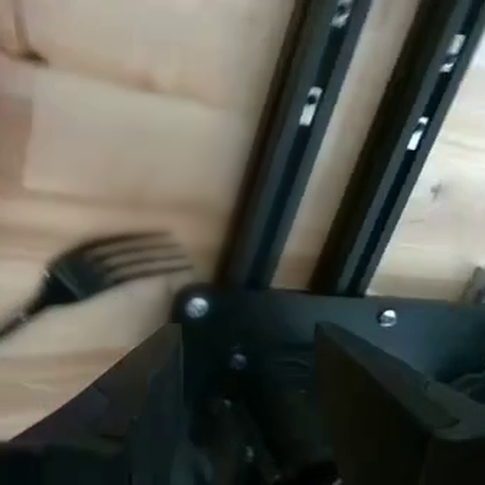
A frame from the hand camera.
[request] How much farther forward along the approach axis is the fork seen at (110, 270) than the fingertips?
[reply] 0.098 m
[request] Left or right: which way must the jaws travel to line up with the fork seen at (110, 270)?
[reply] left
